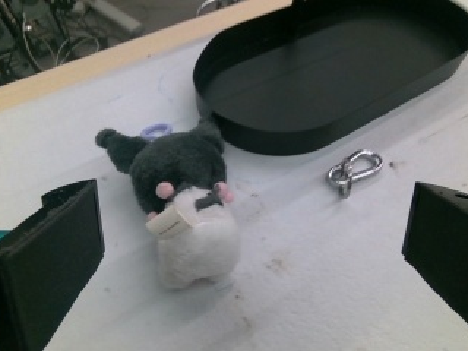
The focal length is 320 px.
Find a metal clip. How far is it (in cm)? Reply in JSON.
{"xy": [353, 171], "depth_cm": 25.1}
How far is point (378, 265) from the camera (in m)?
0.208
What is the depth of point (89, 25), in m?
1.601
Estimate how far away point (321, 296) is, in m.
0.199
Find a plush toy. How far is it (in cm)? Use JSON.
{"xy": [185, 204], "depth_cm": 17.7}
